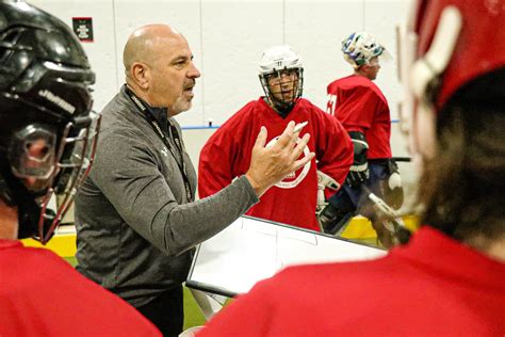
width across the white lacrosse helmet at (275, 69): 0.19 m
the dark gray sweater sleeve at (159, 196) z-depth: 2.83 m
